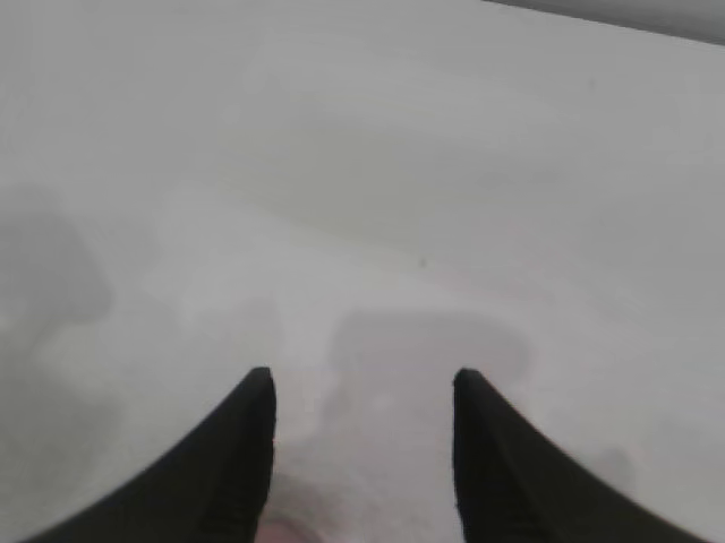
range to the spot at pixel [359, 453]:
0.27 meters.
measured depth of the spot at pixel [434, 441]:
0.27 meters.
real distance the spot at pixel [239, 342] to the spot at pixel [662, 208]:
0.22 meters.
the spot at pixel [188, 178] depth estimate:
0.32 meters.
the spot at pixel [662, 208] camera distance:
0.29 meters.
